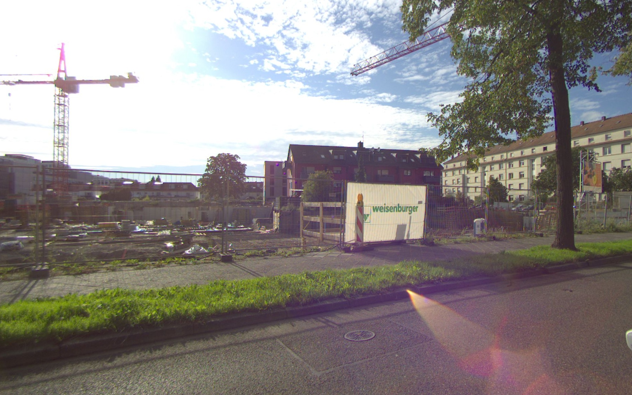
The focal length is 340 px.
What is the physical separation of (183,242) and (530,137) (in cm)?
2533

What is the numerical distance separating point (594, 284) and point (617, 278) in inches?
36.9

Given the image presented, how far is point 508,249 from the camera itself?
9750mm

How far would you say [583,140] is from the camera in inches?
2910

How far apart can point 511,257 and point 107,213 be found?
6928cm

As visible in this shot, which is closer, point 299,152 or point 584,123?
point 299,152

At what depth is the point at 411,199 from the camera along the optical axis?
11.2 meters

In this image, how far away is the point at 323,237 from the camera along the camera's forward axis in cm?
1159

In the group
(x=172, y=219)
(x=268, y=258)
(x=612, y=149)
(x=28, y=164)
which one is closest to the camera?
(x=28, y=164)

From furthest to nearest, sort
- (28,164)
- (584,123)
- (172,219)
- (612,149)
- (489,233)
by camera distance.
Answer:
(584,123)
(612,149)
(172,219)
(489,233)
(28,164)

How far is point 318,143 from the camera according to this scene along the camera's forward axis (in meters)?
74.8

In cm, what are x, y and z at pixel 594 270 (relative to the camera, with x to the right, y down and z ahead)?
(677, 170, 820)

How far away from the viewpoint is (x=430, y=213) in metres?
58.4

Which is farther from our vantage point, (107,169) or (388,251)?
(388,251)

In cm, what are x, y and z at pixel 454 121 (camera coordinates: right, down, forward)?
(429, -227, 1047)

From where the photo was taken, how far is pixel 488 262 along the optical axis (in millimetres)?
7687

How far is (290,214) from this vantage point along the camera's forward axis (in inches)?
1864

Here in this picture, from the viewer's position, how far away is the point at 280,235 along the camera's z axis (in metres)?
40.1

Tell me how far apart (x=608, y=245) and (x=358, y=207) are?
791 centimetres

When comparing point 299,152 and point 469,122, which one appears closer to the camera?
point 469,122

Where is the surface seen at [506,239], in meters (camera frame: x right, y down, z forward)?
(7.19, 1.52, 12.74)

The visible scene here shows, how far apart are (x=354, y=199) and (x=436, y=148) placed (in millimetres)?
3015

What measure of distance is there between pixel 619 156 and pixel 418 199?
259 feet
